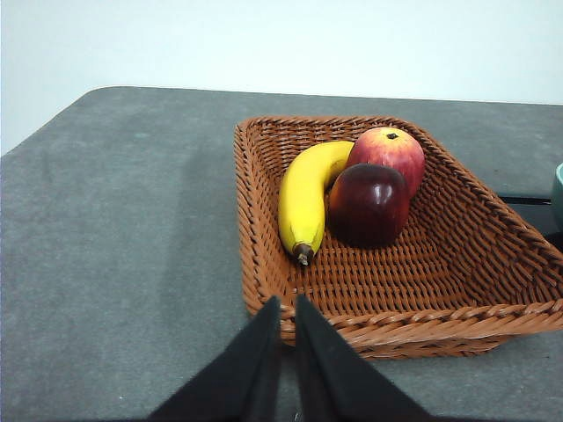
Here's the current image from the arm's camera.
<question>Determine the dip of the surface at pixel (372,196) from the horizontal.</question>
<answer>51°</answer>
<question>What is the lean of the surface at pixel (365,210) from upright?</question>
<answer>17°</answer>
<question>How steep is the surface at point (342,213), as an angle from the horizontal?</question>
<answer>83°</answer>
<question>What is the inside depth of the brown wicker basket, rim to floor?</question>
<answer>5.2 cm</answer>
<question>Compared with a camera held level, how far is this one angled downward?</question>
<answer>33°</answer>
